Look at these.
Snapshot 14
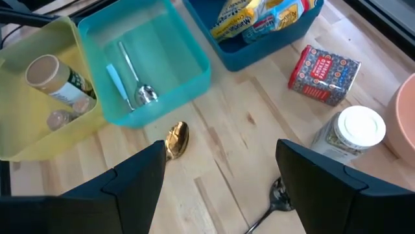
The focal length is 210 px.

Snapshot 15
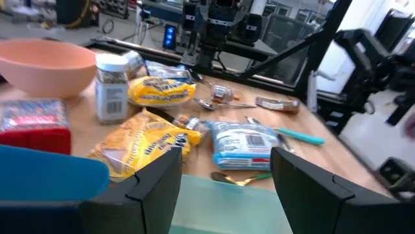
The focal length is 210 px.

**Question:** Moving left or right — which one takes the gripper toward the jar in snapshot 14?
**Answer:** Right

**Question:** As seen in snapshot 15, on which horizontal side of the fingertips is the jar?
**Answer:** Left

